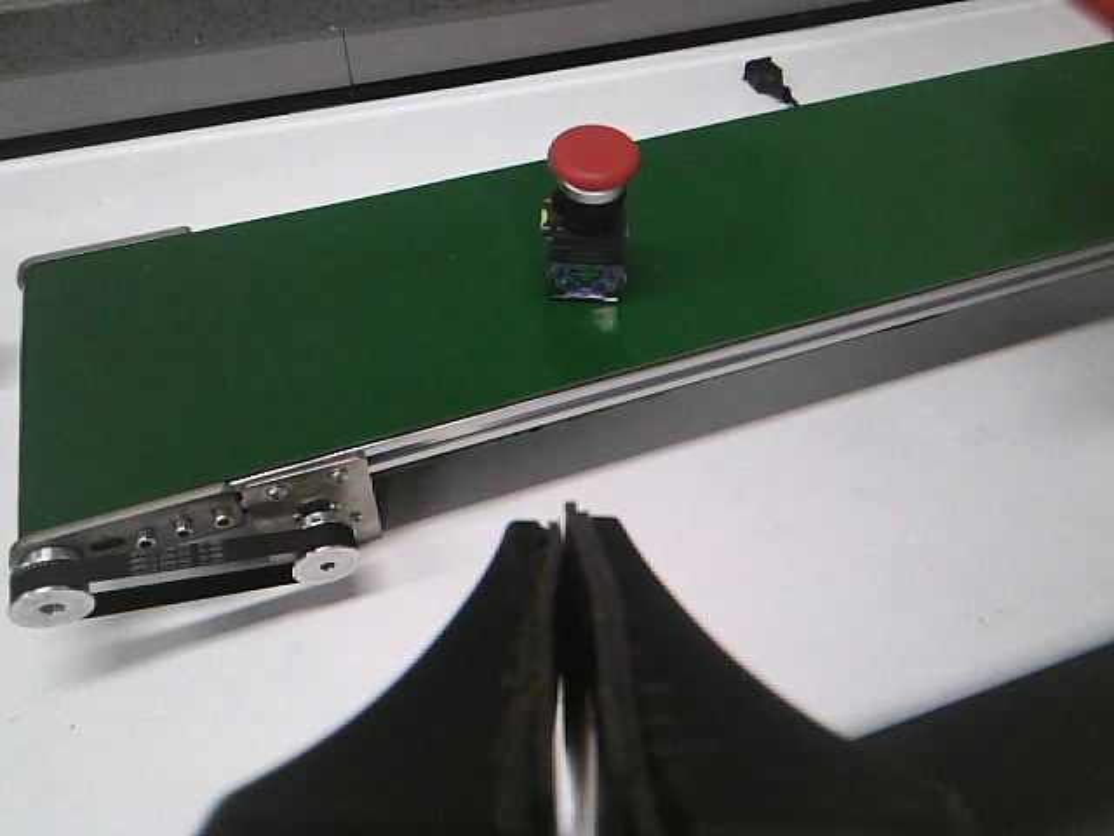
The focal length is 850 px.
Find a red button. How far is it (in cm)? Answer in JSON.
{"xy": [594, 157], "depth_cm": 33.8}
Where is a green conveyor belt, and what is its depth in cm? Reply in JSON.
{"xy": [202, 357], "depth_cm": 37.2}
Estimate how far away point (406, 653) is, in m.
0.364
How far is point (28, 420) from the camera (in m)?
0.349
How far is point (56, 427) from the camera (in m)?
0.347
